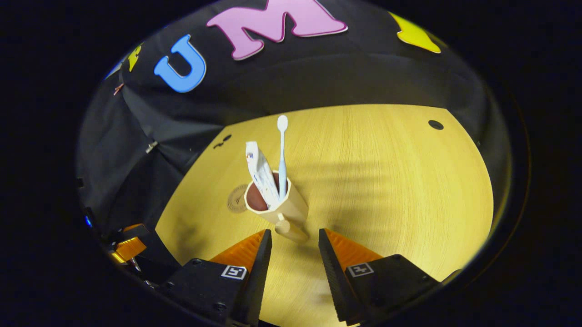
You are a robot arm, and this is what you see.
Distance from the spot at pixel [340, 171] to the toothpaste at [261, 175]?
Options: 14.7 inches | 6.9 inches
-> 6.9 inches
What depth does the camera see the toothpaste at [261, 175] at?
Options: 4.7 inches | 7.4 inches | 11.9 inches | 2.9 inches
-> 7.4 inches
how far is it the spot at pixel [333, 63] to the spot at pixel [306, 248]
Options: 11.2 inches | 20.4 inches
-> 20.4 inches
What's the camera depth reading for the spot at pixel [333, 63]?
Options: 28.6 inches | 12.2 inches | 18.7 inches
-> 12.2 inches
